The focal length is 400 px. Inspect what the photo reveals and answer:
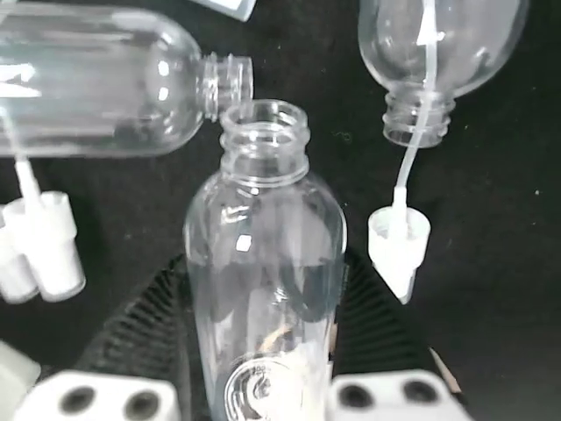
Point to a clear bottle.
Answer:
(264, 228)

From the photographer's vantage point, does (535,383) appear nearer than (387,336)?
No

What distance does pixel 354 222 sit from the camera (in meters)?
0.165

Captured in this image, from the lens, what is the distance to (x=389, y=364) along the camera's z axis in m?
0.085

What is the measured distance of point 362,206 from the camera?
16.1cm

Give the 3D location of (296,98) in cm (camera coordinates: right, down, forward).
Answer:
(0.7, -3.7, 13.8)

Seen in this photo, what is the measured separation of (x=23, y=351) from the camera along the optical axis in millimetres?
214

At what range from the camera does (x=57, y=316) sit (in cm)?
19.9

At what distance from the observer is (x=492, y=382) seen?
0.219 metres

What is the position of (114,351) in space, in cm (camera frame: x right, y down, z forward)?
(-3.5, 3.2, 8.7)

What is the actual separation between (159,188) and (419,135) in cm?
9.9

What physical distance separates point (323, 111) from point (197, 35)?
0.048 metres

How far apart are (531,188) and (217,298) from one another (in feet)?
0.415

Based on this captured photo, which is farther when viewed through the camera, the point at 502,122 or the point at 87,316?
the point at 87,316

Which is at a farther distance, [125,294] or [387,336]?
[125,294]

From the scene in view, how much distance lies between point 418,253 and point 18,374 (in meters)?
0.213

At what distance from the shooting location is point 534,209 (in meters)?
0.159

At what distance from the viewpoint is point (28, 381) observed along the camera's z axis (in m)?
0.216
